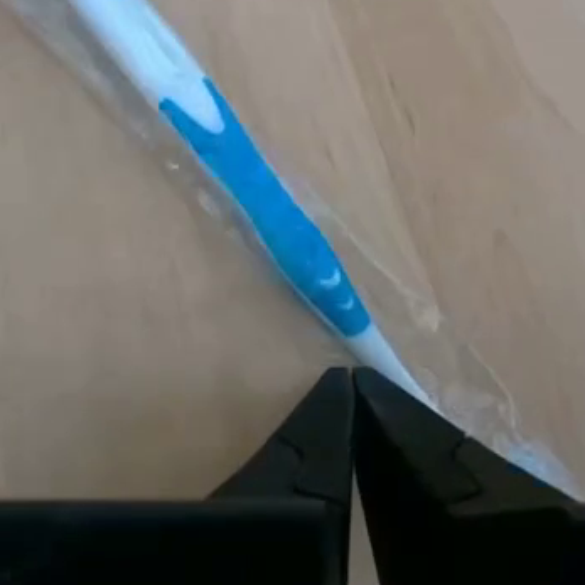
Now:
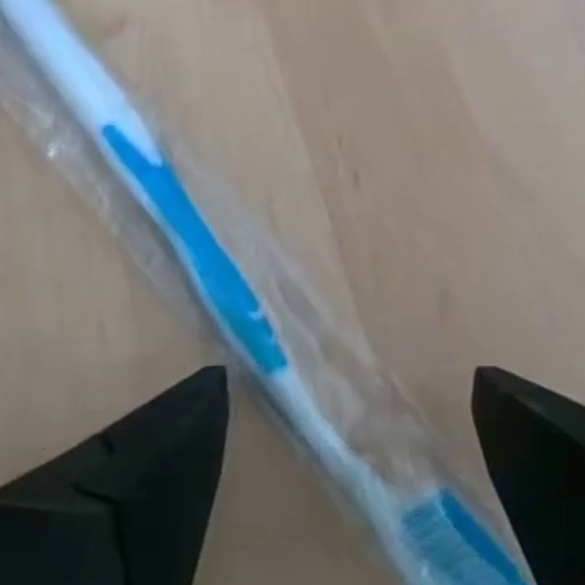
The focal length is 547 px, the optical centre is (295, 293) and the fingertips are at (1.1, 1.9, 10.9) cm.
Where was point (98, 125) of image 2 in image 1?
[158, 98]
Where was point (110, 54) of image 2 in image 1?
[165, 4]
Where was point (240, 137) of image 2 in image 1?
[296, 92]
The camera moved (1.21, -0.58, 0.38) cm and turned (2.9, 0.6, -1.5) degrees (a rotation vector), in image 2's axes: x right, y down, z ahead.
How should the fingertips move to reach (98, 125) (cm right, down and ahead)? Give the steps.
In image 1: (158, 98)
Lens distortion: small
Corrected for the turn = (158, 98) rotated by (-2.9, -0.6, 1.5) degrees = (159, 125)
Shift in x = 159 − 98 = 61 px
Pixels from centre = 159 − 295 = -136 px
Depth = (focal length × move right − pixels from centre × move ahead) / shift = (547 × 1.21 − (-136) × 0.38) / 61 = (661.87 − (-51.68)) / 61 = 713.55 / 61 = 11.7 cm
Right of the camera = (x − centre x) × depth / focal length = (98 − 295) × 11.7 / 547 = -4.2 cm
Down from the camera = (y − centre y) × depth / focal length = (125 − 293) × 11.7 / 547 = -3.6 cm
Offset = (right, down, depth) − fingertips = (-4.2, -3.6, 11.7) − (1.1, 1.9, 10.9) = (-5.3, -5.5, 0.8) cm
If I closed now, would that point be between the fingertips? no
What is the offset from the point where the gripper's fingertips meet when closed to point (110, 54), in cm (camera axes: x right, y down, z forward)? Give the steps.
In image 1: (165, 4)
Lens distortion: small
Corrected for the turn = (165, 4) rotated by (-2.9, -0.6, 1.5) degrees = (169, 35)
Shift in x = 169 − 110 = 59 px
Pixels from centre = 169 − 295 = -126 px
Depth = (focal length × move right − pixels from centre × move ahead) / shift = (547 × 1.21 − (-126) × 0.38) / 59 = (661.87 − (-47.88)) / 59 = 709.75 / 59 = 12.0 cm
Right of the camera = (x − centre x) × depth / focal length = (110 − 295) × 12.0 / 547 = -4.1 cm
Down from the camera = (y − centre y) × depth / focal length = (54 − 293) × 12.0 / 547 = -5.2 cm
Offset = (right, down, depth) − fingertips = (-4.1, -5.2, 12.0) − (1.1, 1.9, 10.9) = (-5.2, -7.1, 1.1) cm
If I closed now, would that point be between the fingertips? no
